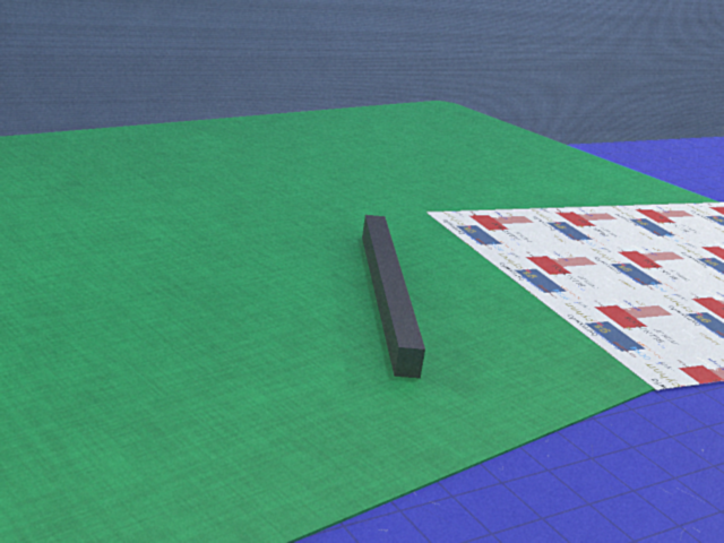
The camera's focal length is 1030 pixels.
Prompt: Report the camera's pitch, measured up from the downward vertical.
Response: approximately 67°

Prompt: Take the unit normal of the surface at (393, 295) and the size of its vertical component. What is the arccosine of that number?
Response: approximately 1°

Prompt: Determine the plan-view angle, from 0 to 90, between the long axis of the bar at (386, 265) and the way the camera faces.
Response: approximately 8°

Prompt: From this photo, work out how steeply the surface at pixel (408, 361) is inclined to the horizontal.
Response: approximately 90°

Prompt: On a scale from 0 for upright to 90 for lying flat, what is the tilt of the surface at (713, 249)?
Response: approximately 90°

